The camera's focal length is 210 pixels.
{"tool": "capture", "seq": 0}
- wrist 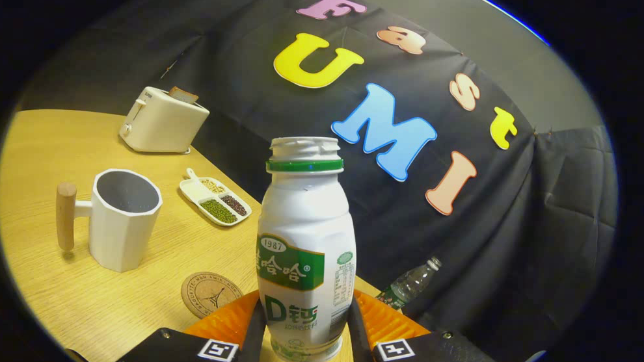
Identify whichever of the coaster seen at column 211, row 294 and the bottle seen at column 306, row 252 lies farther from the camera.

The coaster

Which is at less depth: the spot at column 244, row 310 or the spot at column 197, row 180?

The spot at column 244, row 310

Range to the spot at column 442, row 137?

About 0.819 metres

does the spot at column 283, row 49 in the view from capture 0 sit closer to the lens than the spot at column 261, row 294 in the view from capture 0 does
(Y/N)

N

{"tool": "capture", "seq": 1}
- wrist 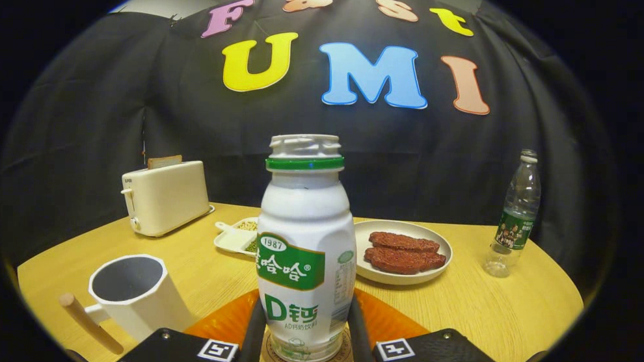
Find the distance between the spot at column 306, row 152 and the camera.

About 0.095 metres

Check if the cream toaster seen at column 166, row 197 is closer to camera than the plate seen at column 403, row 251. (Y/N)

N

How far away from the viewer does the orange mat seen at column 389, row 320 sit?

About 0.086 metres

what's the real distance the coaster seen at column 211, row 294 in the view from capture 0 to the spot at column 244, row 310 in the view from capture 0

About 0.210 metres

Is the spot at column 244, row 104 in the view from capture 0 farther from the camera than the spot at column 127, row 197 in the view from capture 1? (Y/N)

Y

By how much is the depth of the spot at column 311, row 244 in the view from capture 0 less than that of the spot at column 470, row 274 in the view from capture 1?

0.170 metres

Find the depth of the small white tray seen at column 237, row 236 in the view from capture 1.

About 0.418 metres

